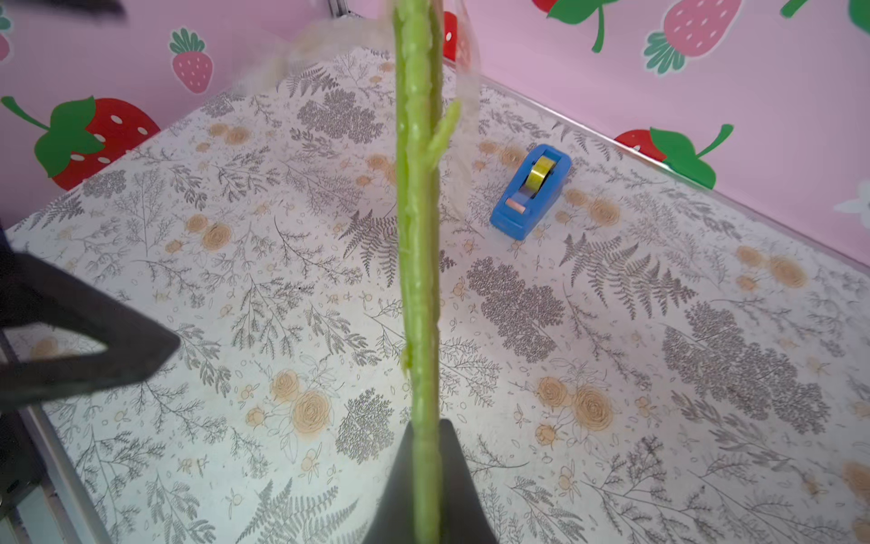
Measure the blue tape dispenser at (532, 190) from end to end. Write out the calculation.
Actual size ≈ 12.5 cm
Edges: (506, 233), (558, 151)
Size in the image = √((558 - 506)² + (233 - 151)²) = 97 px
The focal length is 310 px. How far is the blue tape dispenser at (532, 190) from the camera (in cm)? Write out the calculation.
Depth = focal length × actual size / size in the image = 310 × 12.5 / 97 = 39.9 cm
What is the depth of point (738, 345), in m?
0.338
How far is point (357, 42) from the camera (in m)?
0.611
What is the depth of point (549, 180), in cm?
38.7
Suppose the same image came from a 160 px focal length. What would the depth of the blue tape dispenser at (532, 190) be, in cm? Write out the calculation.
Depth = focal length × actual size / size in the image = 160 × 12.5 / 97 = 20.6 cm
